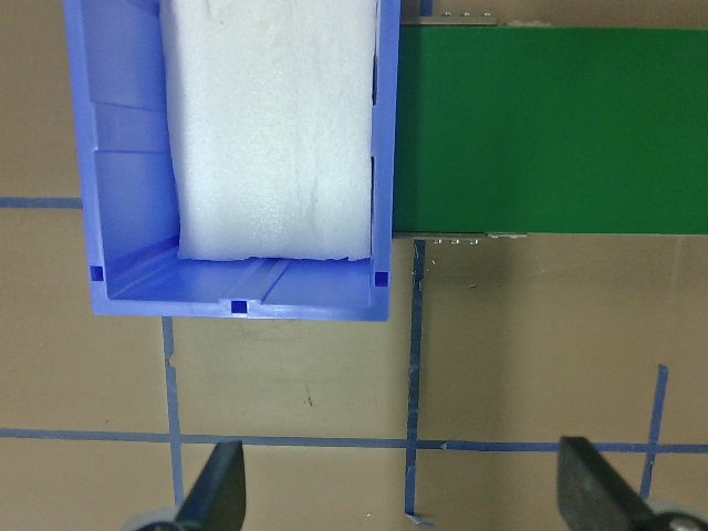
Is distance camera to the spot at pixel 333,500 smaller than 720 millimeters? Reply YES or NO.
YES

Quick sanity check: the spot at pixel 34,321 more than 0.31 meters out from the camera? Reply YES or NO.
YES

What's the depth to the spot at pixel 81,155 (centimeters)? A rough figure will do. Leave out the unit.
33

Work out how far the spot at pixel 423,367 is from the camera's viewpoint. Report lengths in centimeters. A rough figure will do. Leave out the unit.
50

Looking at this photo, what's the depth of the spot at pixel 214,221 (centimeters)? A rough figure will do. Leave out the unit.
44

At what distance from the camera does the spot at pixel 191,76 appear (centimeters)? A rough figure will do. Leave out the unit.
41

